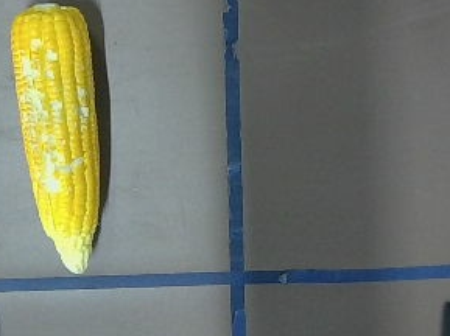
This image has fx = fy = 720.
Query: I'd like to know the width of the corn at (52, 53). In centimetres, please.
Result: 5 cm
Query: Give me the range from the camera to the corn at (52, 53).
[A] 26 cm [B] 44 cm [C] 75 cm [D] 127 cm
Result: [B]
